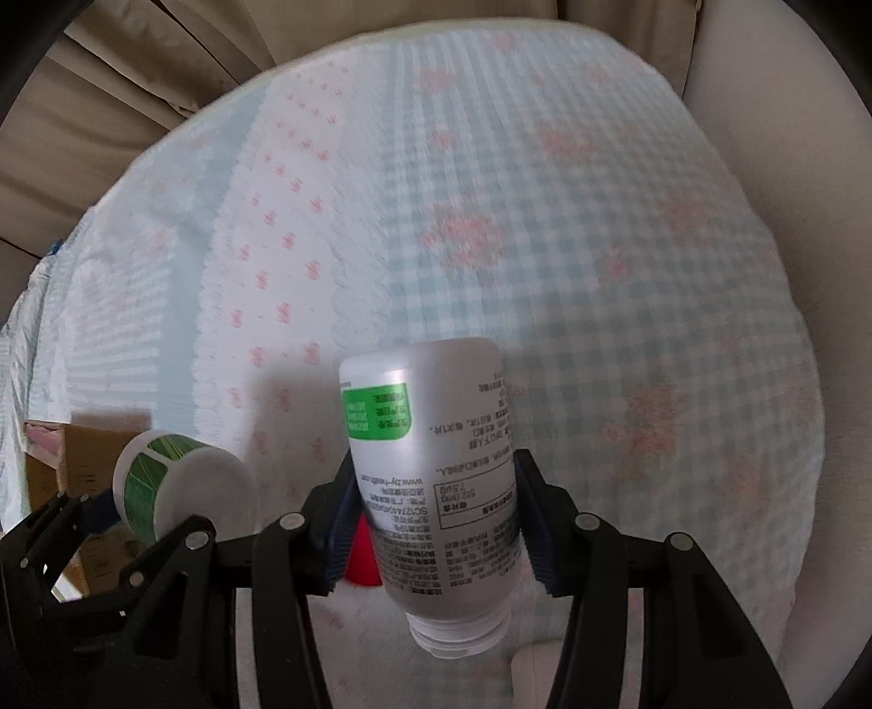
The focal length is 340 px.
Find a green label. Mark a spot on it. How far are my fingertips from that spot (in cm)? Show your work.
Where the fingertips would meet: at (437, 464), depth ≈ 12.9 cm
Green label: at (380, 413), depth ≈ 8.0 cm
Ahead = object depth - fingertip depth = 8.0 - 12.9 = -4.9 cm
Right of the fingertips ≈ -1.4 cm
Down from the fingertips ≈ -2.7 cm
Straight-line distance = √(ahead² + right² + down²) = √((-4.9)² + (-1.4)² + (-2.7)²) = 5.8 cm
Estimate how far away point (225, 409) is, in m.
0.206
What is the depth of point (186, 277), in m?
0.242
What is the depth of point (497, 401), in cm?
8.9
